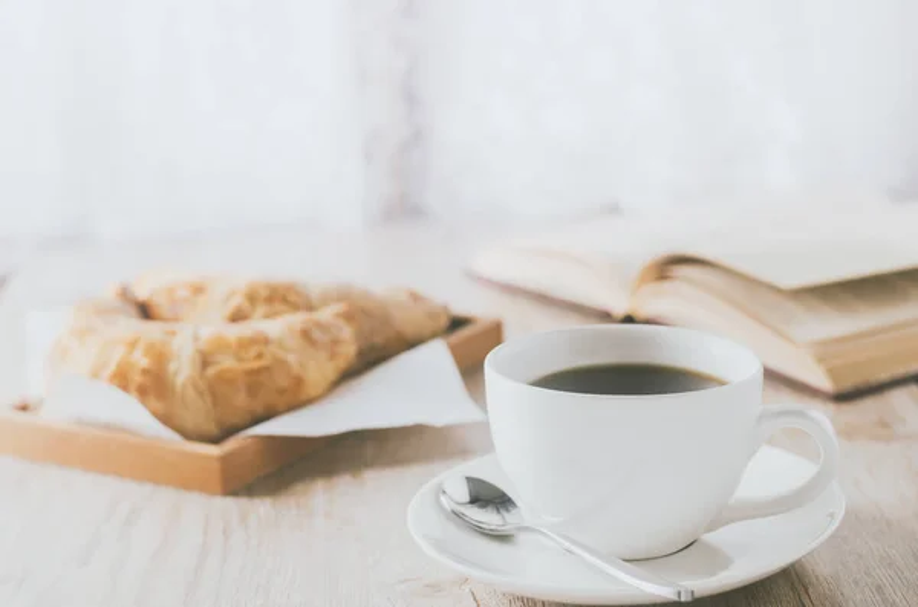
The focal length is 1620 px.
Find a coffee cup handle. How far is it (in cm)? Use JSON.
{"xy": [807, 486], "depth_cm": 52.4}
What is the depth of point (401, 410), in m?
0.68
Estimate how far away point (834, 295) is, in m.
0.77
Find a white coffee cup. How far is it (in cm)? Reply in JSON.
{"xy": [638, 438], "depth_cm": 49.6}
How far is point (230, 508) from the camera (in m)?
0.60
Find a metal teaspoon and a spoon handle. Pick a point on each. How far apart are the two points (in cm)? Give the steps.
Metal teaspoon: pixel (510, 522), depth ≈ 53.4 cm
Spoon handle: pixel (621, 569), depth ≈ 49.2 cm
Gap in the image plane ≈ 3.4 cm
Depth gap = 53.4 - 49.2 = 4.2 cm
Distance = √(gap in the image plane² + depth gap²) = √(3.4² + 4.2²) = 5.4 cm
